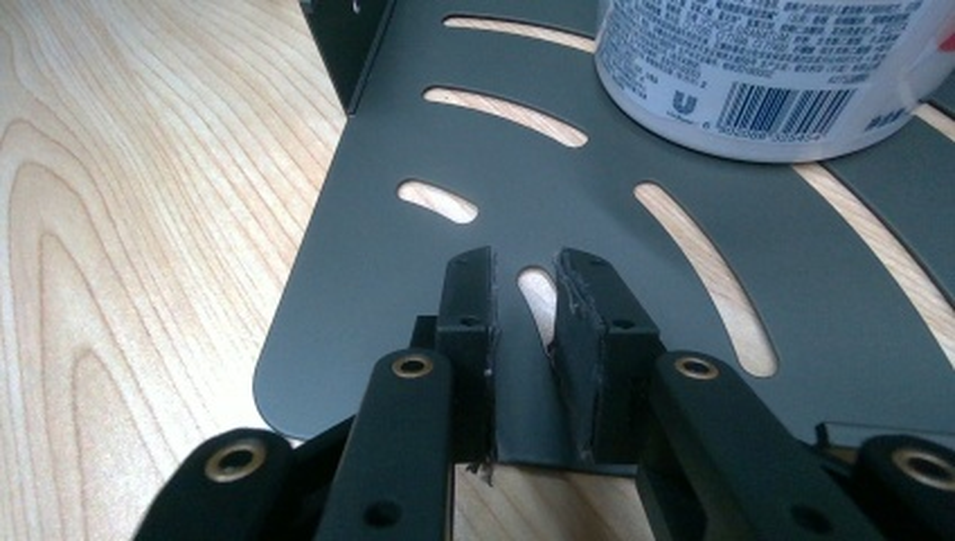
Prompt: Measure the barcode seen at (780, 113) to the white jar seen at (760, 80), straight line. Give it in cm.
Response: 1.1 centimeters

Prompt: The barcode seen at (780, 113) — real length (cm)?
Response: 2.6 centimeters

